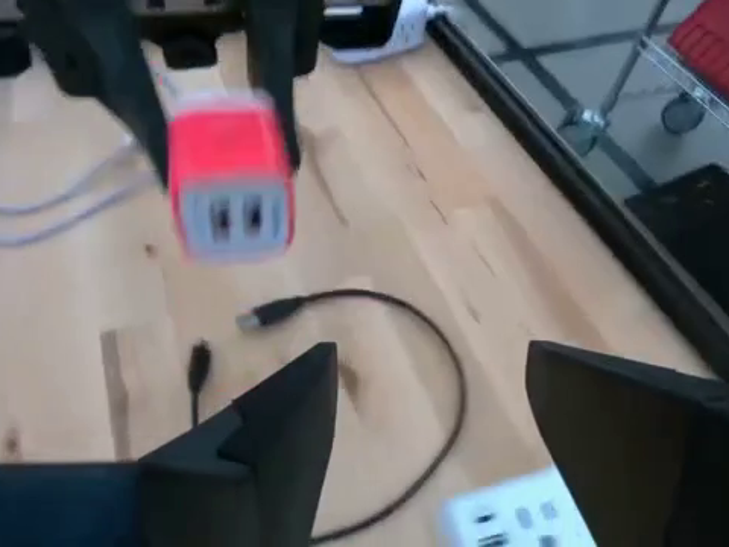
Wedging a spacer between the red charger and the white power strip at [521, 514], should it be placed just left or right of the red charger in the image?

Right

Were this image turned on its side counterclockwise, would the white power strip be shown below or above the red charger?

Above

Assuming identical actual sizes, which would cover fewer pixels: the white power strip or the red charger?

The white power strip

Suppose the lens is sharp at the distance of the red charger. Is the white power strip blurry from being in front of the focus or behind the focus?

Behind the focus

Once the picture is rotated 180 degrees, which would have the larger top-origin y pixel value, the white power strip or the red charger?

The red charger

